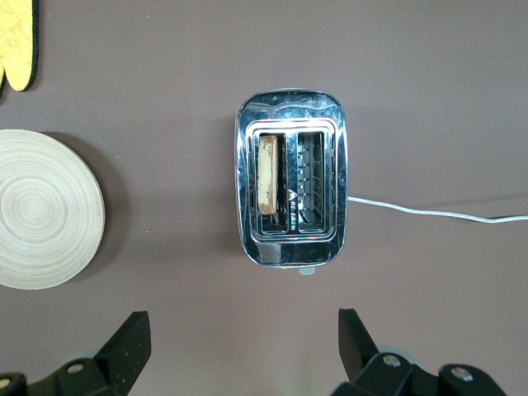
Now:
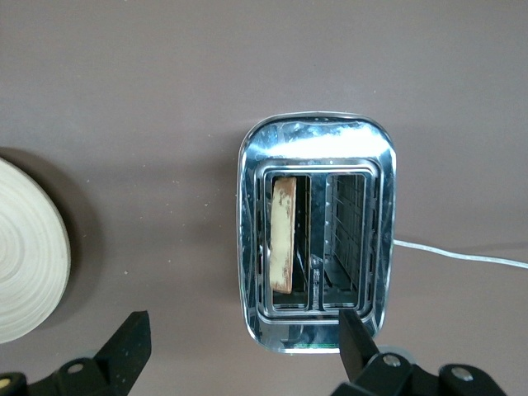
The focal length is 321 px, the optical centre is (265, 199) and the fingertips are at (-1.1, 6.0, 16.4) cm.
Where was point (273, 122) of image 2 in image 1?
[259, 95]
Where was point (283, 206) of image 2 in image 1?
[266, 149]
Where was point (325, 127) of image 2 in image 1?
[294, 98]
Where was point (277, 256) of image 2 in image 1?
[262, 183]
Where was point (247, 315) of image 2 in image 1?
[244, 239]
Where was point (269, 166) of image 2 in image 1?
[256, 127]
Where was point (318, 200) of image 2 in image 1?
[291, 150]
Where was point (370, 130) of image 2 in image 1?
[326, 100]
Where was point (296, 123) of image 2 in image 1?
[274, 96]
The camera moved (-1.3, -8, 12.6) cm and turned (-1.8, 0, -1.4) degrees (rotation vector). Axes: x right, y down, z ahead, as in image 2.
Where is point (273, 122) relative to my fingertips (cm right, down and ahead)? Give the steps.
Same point in image 1: (259, 95)
Lens distortion: small
Without the rotation = (259, 95) rotated by (1.8, 0, 1.4) degrees = (262, 84)
Shift in y = 84 − 122 = -38 px
Pixels from centre = 84 − 199 = -115 px
Depth = (focal length × move down − pixels from centre × move ahead) / shift = (321 × (-8) − (-115) × 12.6) / (-38) = (-2568 − (-1449)) / (-38) = -1119 / (-38) = 29.4 cm
Right of the camera = (x − centre x) × depth / focal length = (273 − 265) × 29.4 / 321 = 0.7 cm
Down from the camera = (y − centre y) × depth / focal length = (122 − 199) × 29.4 / 321 = -7.1 cm
From the fingertips = (right, down, depth) − fingertips = (0.7, -7.1, 29.4) − (-1.1, 6.0, 16.4) = (1.8, -13.1, 13.0) cm
Would closing now pinch that exact spot? no
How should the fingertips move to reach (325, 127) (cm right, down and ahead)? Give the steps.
Same point in image 1: (294, 98)
Lens distortion: small
Without the rotation = (294, 98) rotated by (1.8, 0, 1.4) degrees = (297, 88)
Shift in y = 88 − 127 = -39 px
Pixels from centre = 88 − 199 = -111 px
Depth = (focal length × move down − pixels from centre × move ahead) / shift = (321 × (-8) − (-111) × 12.6) / (-39) = (-2568 − (-1398.6)) / (-39) = -1169.4 / (-39) = 30.0 cm
Right of the camera = (x − centre x) × depth / focal length = (325 − 265) × 30.0 / 321 = 5.6 cm
Down from the camera = (y − centre y) × depth / focal length = (127 − 199) × 30.0 / 321 = -6.7 cm
From the fingertips = (right, down, depth) − fingertips = (5.6, -6.7, 30.0) − (-1.1, 6.0, 16.4) = (6.7, -12.7, 13.6) cm
Would closing now pinch that exact spot? no
